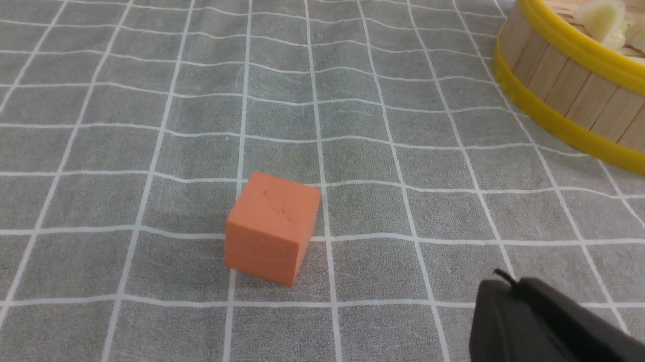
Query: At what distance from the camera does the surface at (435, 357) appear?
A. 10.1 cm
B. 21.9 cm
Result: B. 21.9 cm
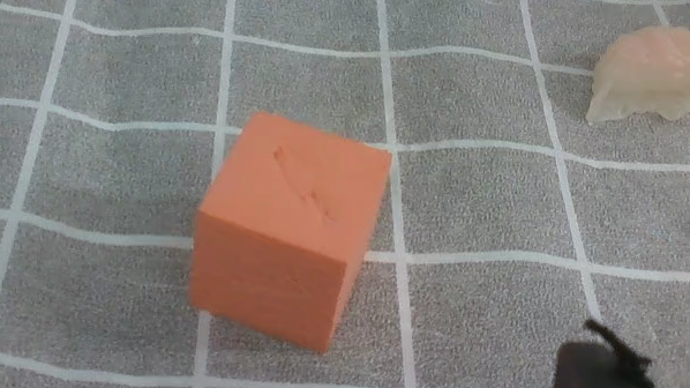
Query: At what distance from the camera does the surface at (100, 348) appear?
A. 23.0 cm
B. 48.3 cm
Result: A. 23.0 cm
